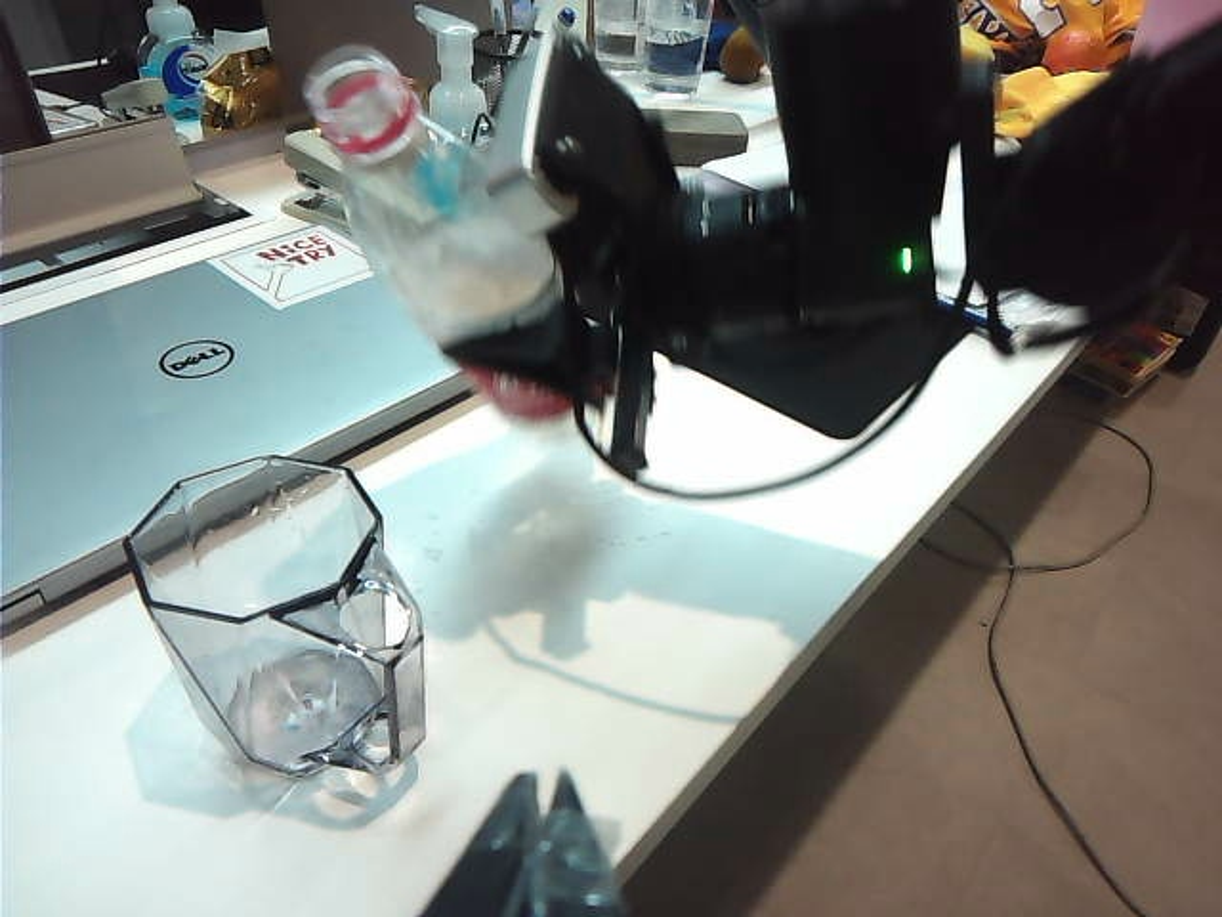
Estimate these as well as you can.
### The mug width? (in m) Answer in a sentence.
I'd estimate 0.077 m.

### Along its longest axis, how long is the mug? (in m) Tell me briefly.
around 0.124 m

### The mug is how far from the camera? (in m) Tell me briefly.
About 0.268 m from the camera.

